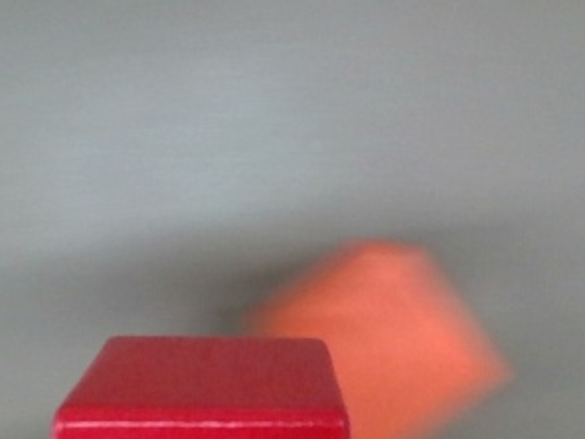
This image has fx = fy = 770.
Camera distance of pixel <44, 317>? Roughly 266 mm
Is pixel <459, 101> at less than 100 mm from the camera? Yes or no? No
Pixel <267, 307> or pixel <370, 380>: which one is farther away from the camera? Pixel <267, 307>
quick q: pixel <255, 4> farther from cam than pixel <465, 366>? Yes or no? Yes
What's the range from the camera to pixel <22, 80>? Roughly 263 mm
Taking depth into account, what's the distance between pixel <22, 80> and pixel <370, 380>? Roughly 156 mm
